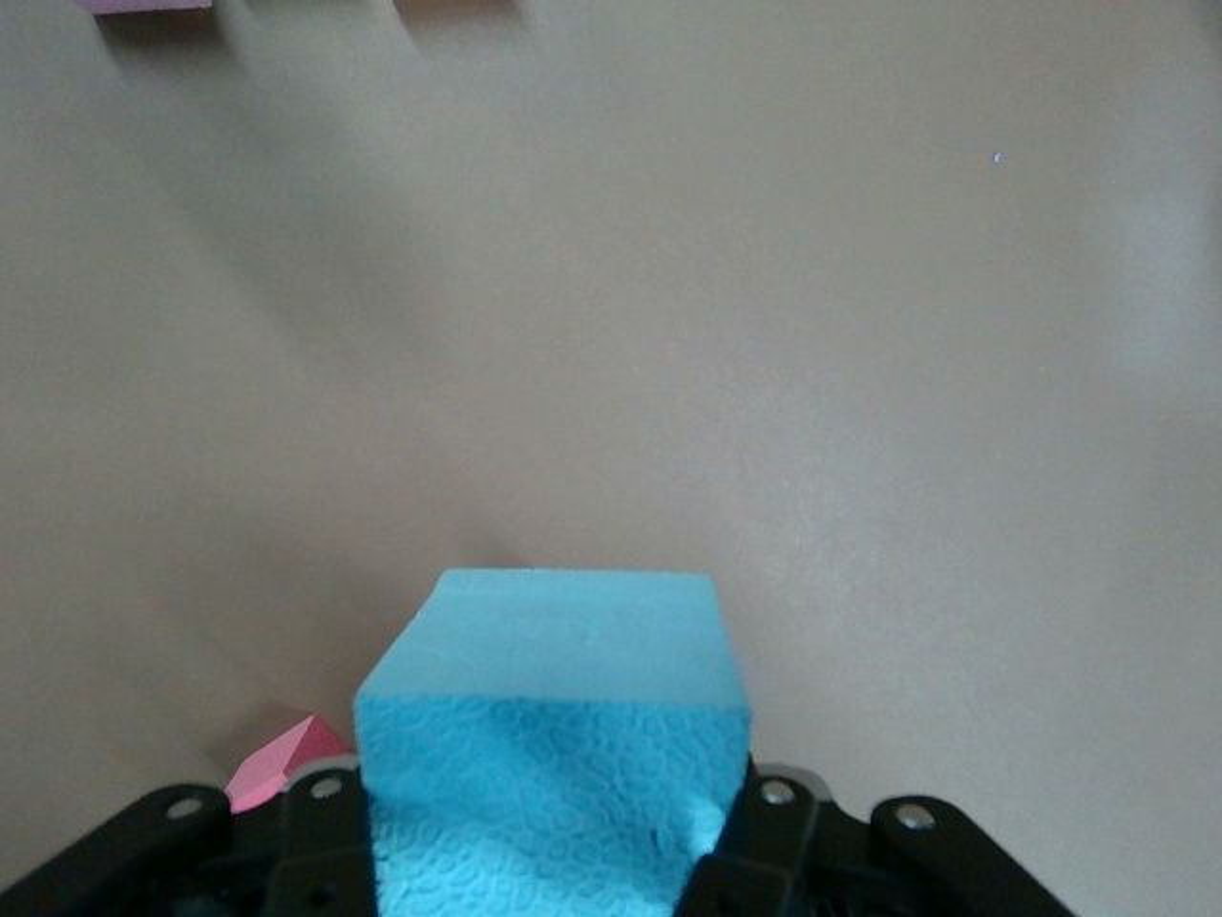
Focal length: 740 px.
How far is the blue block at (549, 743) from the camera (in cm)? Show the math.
Real span ≈ 5.6 cm
Endpoints: (358, 743), (747, 743)
Span in pixels = 747 - 358 = 389 px
Depth = focal length · real span / span in pixels = 740 · 5.6 / 389 = 10.7 cm
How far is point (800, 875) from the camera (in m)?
0.094
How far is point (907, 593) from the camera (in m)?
0.488
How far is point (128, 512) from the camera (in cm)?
43.3
